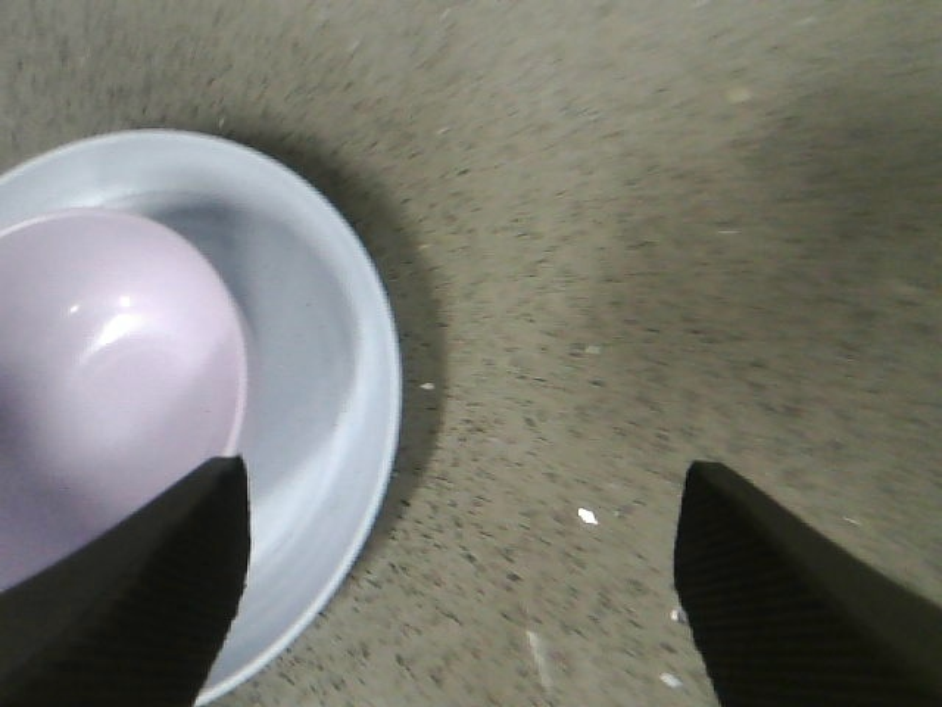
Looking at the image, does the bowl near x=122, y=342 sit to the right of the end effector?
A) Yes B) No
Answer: B)
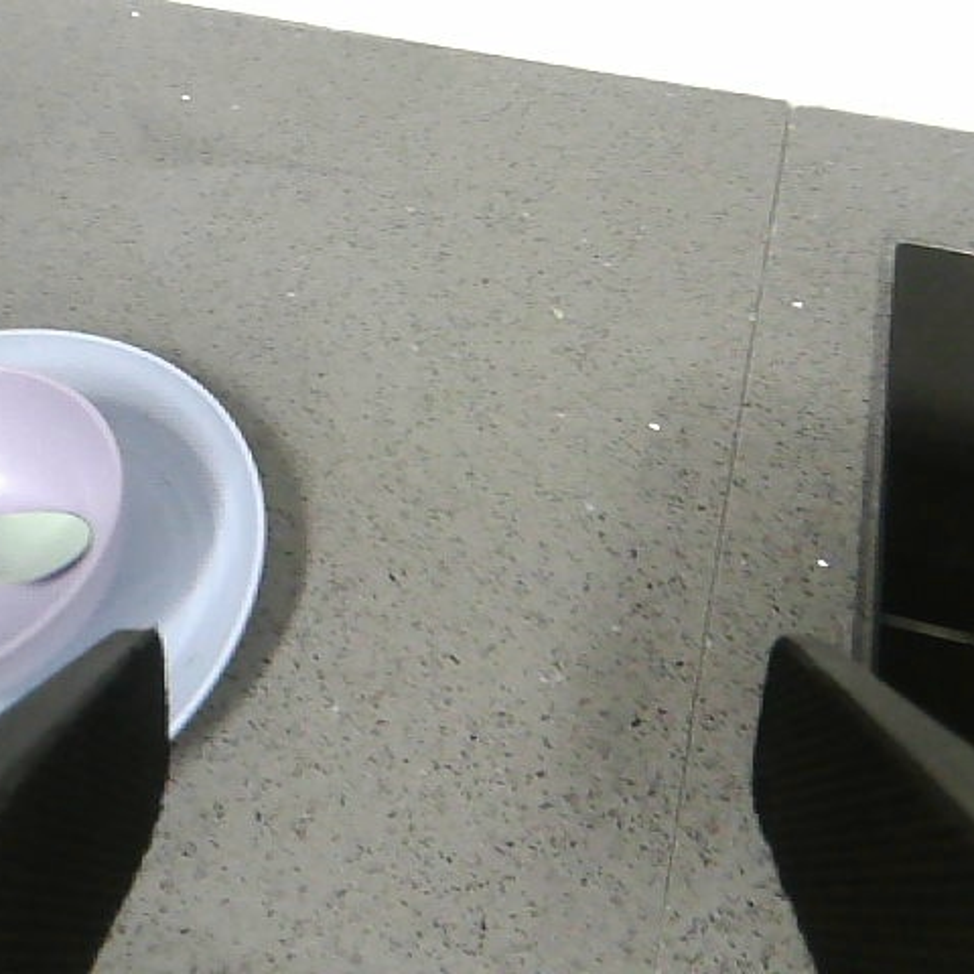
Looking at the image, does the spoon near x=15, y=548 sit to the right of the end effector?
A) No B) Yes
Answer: A)
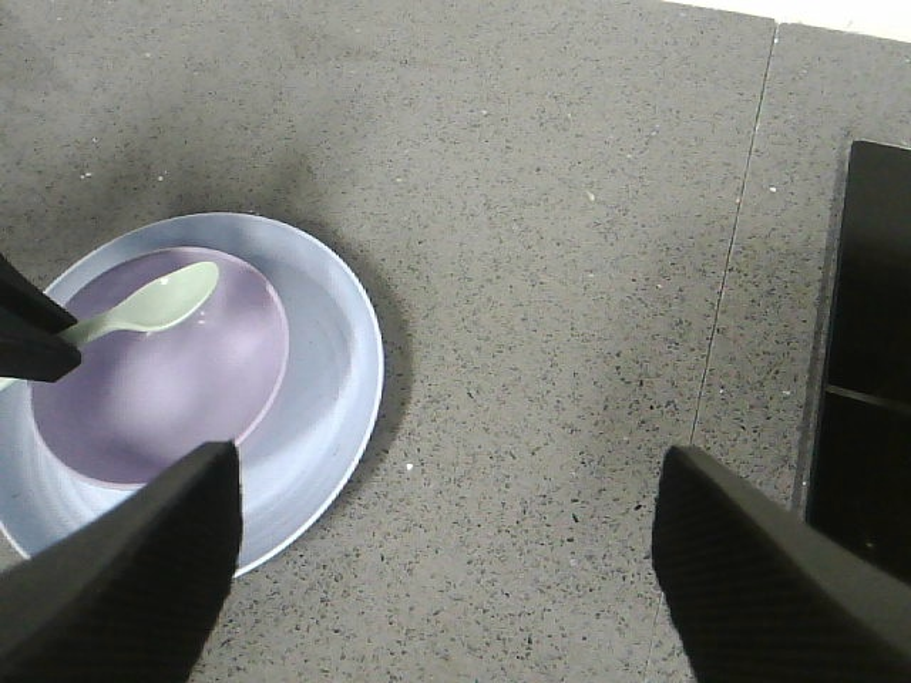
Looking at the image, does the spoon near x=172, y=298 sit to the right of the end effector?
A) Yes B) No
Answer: B)
